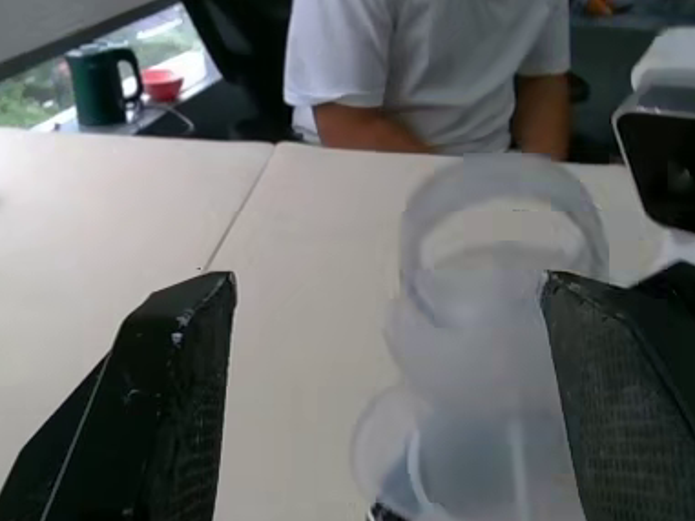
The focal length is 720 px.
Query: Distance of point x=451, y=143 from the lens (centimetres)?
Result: 101.2 cm
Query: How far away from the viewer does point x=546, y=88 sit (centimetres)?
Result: 106.5 cm
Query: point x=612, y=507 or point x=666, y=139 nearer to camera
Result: point x=612, y=507
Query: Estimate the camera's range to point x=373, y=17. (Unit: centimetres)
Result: 90.5 cm
